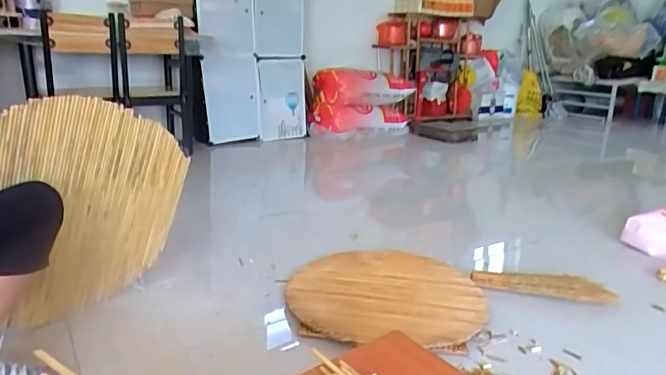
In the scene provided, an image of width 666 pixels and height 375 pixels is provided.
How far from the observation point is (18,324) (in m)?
1.227

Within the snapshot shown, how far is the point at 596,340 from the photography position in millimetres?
1308

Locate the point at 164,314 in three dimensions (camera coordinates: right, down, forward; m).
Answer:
(-0.488, 0.366, 1.424)

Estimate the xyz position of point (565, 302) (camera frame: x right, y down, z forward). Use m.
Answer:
(0.708, 0.350, 1.499)

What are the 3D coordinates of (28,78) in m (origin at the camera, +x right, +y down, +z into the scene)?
(-1.499, -0.536, 2.419)

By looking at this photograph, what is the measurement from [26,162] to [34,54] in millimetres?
1437

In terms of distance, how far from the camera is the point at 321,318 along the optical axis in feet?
4.330

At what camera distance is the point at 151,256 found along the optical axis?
4.740ft

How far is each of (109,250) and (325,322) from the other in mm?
603

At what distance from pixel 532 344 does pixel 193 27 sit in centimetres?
234.1

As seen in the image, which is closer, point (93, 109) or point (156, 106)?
point (93, 109)

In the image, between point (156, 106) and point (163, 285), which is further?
point (156, 106)

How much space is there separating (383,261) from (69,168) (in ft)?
3.332

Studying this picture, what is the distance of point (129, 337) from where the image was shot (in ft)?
4.412

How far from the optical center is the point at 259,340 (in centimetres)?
131.9

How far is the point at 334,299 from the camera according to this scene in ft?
4.693

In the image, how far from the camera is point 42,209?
1.024 metres

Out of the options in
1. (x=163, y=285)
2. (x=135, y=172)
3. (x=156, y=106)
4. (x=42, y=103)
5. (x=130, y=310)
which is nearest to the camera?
(x=42, y=103)

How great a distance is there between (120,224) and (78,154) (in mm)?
247

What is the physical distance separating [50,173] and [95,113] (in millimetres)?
167

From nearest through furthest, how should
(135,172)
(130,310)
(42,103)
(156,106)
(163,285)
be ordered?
(42,103) → (135,172) → (130,310) → (163,285) → (156,106)

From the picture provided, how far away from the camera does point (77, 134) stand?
1099mm
